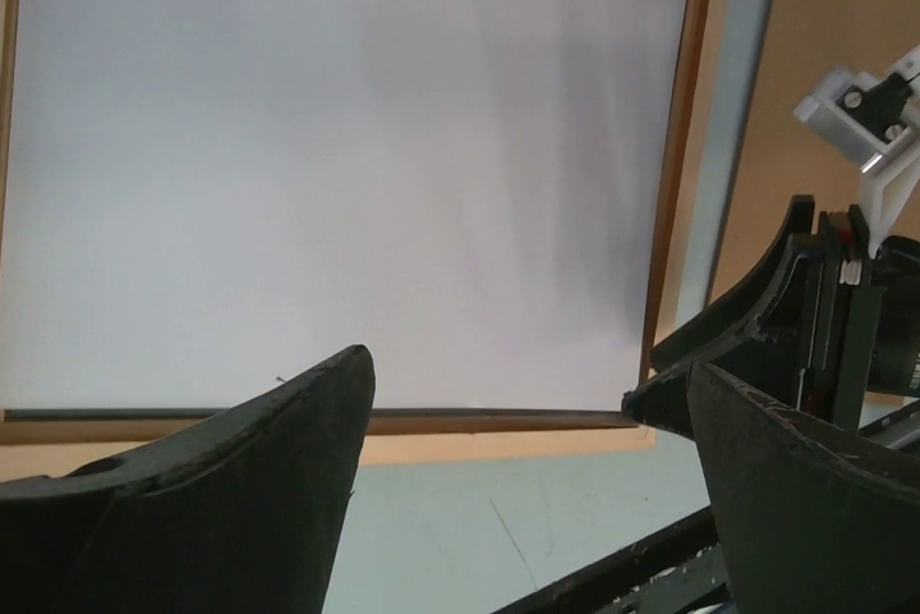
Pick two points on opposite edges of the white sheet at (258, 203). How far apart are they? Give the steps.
True size ≈ 30.9 cm
Opposite edges: (7, 203), (655, 204)
Apparent size = sqrt((655 - 7)^2 + (204 - 203)^2) = 648 px
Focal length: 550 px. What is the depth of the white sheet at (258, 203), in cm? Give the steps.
Depth = focal length * true size / apparent size = 550 * 30.9 / 648 = 26.2 cm
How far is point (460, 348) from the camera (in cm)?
29.5
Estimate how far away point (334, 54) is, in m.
0.245
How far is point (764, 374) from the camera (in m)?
0.229
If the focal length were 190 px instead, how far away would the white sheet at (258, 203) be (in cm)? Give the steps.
Depth = focal length * true size / apparent size = 190 * 30.9 / 648 = 9.1 cm
